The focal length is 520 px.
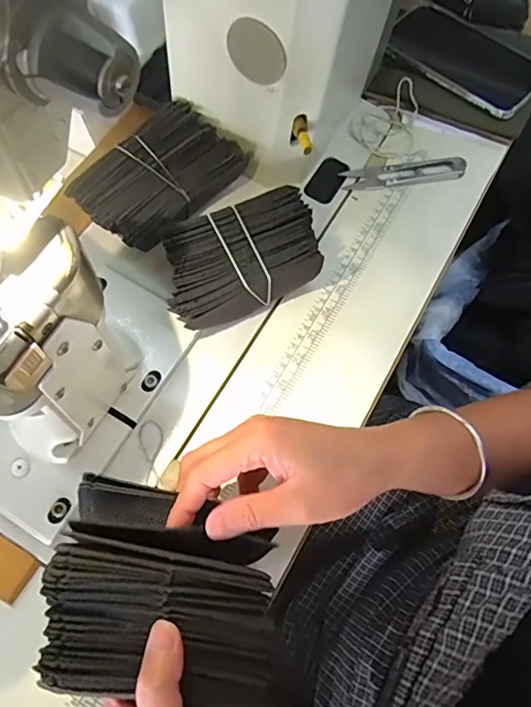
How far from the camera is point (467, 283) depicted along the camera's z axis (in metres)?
0.642

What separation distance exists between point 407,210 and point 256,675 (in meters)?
0.394

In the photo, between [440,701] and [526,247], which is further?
[526,247]

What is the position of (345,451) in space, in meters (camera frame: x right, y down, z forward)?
(0.044, 0.055, 0.287)

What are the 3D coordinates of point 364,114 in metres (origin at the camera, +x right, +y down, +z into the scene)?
(0.101, -0.244, 0.530)

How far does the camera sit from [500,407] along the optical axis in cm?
37.6

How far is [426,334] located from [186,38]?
416 millimetres

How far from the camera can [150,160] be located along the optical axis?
42.6 centimetres

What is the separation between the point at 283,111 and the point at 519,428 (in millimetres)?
293

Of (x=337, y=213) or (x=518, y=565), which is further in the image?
(x=337, y=213)

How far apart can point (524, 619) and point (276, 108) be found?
365 mm

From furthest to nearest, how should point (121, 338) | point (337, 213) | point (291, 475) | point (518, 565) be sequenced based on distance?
point (337, 213) → point (121, 338) → point (291, 475) → point (518, 565)

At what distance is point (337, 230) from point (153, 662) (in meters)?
0.366

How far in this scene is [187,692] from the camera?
0.272 meters

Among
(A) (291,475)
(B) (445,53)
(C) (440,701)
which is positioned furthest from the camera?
(B) (445,53)

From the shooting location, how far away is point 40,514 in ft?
1.209

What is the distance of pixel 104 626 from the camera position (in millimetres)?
270

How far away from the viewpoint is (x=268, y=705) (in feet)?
0.922

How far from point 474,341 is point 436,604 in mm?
406

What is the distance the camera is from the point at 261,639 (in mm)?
286

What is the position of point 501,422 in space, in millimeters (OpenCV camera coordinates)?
(166, 48, 365)

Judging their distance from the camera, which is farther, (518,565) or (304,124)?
(304,124)

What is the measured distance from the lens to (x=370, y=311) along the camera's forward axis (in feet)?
1.446
